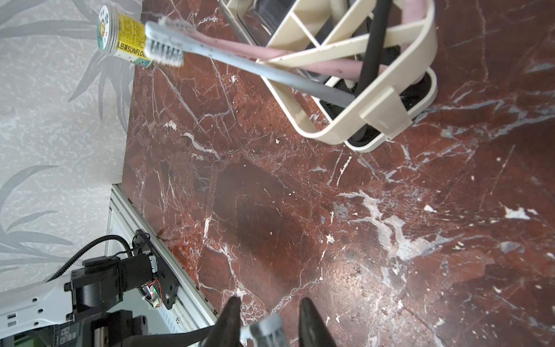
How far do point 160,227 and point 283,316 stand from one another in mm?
337

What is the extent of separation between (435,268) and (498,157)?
0.304 feet

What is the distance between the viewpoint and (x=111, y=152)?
0.614m

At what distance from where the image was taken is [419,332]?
0.638ft

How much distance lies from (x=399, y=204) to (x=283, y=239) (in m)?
0.139

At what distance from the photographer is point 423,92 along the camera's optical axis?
0.179m

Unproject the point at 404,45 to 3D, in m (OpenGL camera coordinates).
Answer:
(0.061, 0.057, -0.110)

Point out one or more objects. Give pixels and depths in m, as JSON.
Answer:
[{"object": "toothbrush holder", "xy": [380, 114], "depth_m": 0.137}]

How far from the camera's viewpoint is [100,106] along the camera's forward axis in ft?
1.829

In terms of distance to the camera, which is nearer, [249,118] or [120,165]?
[249,118]

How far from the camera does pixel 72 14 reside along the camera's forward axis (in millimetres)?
467

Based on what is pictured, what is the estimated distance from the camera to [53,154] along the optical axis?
519 millimetres

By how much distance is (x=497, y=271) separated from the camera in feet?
0.549

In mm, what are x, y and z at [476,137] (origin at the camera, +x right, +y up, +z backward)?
(152, 26, -175)

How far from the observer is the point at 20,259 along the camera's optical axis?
0.539 m

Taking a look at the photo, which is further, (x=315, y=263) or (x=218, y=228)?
(x=218, y=228)

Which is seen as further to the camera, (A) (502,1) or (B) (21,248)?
(B) (21,248)

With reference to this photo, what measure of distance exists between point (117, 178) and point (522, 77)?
2.716 ft
